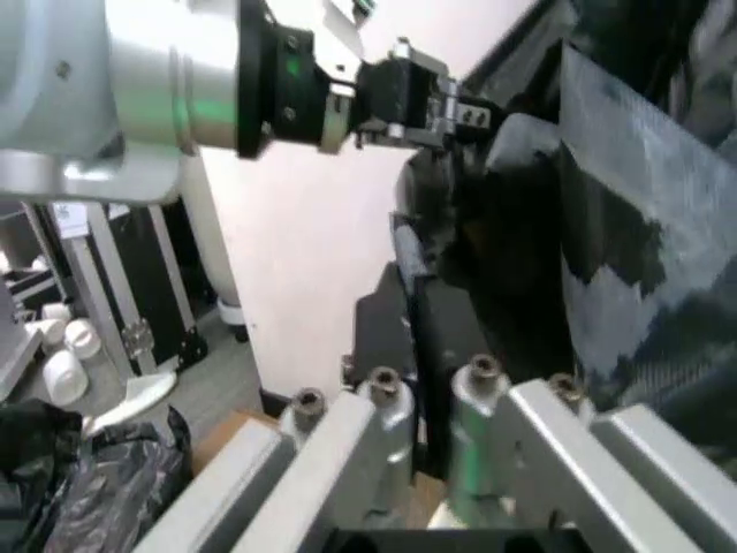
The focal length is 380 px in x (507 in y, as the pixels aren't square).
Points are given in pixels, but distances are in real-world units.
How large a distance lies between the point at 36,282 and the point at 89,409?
1129 millimetres

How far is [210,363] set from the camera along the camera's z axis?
1.22 metres

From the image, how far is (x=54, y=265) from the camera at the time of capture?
1.88m

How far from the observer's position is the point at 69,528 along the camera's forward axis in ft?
2.00

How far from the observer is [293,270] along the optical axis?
0.73m

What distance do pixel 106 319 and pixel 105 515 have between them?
57.3 centimetres

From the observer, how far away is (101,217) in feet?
3.35

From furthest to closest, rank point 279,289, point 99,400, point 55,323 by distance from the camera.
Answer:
point 55,323, point 99,400, point 279,289

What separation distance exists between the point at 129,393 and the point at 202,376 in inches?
7.85

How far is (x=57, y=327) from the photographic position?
1691 mm

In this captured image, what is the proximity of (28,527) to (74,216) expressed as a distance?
574 mm

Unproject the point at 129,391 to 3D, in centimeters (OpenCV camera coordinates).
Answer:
(-69.3, 24.5, 109.4)

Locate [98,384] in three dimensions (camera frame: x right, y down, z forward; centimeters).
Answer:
(-92.7, 27.2, 129.1)

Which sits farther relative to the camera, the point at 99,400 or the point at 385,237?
the point at 99,400

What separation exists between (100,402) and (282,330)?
794 mm

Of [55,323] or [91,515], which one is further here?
[55,323]

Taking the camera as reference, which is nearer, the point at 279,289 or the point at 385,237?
the point at 385,237

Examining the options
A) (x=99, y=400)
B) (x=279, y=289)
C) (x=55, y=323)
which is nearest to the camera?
(x=279, y=289)

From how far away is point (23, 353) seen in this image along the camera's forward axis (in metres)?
1.46

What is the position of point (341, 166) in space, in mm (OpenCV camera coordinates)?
(-36, -134, 587)

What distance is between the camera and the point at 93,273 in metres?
1.02

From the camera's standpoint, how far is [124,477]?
664 mm

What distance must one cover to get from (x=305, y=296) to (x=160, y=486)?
13.65 inches
